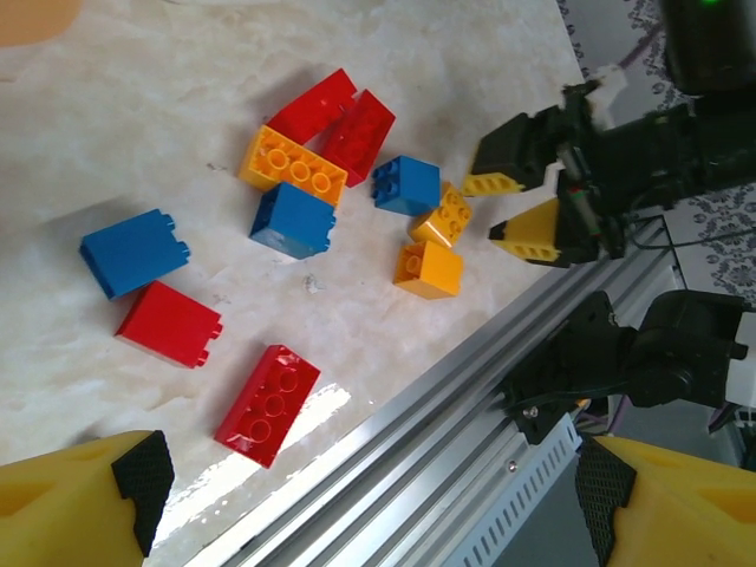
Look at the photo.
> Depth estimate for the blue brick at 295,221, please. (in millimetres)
The blue brick at 295,221 sits about 279mm away.
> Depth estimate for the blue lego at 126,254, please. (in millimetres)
The blue lego at 126,254 sits about 224mm away.
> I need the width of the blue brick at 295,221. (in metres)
The blue brick at 295,221: about 0.047m.
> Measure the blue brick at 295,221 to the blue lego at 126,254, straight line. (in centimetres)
Close to 9.5cm.
